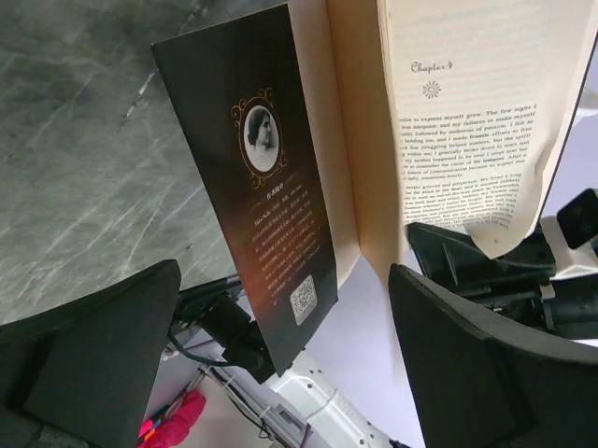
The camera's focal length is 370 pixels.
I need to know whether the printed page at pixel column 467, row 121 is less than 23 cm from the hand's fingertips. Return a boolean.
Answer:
True
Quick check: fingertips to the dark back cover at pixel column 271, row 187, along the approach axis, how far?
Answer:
Approx. 56 mm
